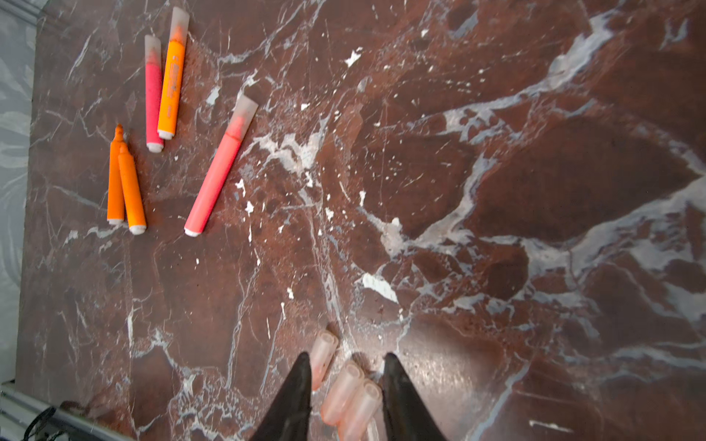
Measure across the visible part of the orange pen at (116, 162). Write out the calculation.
Physical size: about 12.2 cm
Edges: (115, 224), (118, 124)
Apparent size = sqrt((118 - 115)^2 + (224 - 124)^2) = 100 px
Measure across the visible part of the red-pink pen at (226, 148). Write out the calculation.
Physical size: about 13.2 cm
Edges: (189, 235), (249, 98)
Apparent size = sqrt((249 - 189)^2 + (235 - 98)^2) = 150 px
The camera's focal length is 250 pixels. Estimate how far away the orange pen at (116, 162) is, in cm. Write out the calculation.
Depth = focal length * physical size / apparent size = 250 * 12.2 / 100 = 30.5 cm
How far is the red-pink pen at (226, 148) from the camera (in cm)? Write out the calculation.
Depth = focal length * physical size / apparent size = 250 * 13.2 / 150 = 22.0 cm
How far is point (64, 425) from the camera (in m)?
0.335
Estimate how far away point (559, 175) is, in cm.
12.9
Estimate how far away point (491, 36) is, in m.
0.147
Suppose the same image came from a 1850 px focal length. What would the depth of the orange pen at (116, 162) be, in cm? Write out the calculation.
Depth = focal length * physical size / apparent size = 1850 * 12.2 / 100 = 225.7 cm
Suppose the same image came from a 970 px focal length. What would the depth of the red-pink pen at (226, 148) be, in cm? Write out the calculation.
Depth = focal length * physical size / apparent size = 970 * 13.2 / 150 = 85.4 cm
